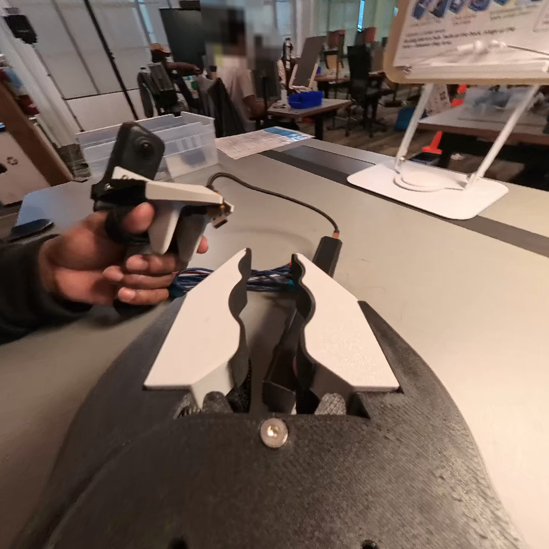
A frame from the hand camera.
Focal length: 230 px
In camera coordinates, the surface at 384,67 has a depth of 434 mm.
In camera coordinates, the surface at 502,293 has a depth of 239 mm.
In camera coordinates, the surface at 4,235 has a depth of 2252 mm.
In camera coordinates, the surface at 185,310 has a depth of 89 mm.
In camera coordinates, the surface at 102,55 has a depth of 4871 mm.
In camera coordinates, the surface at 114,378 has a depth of 65 mm.
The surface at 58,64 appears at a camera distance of 4369 mm.
